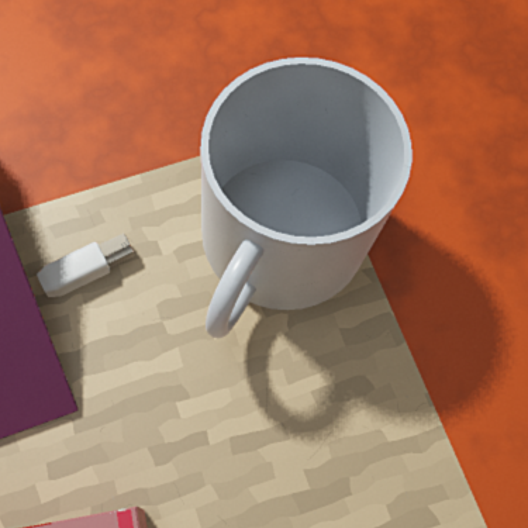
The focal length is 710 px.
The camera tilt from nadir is 22°.
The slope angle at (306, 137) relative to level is 90°.
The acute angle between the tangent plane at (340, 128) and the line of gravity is 0°.
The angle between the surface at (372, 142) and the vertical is 0°.
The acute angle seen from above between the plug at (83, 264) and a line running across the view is 29°.
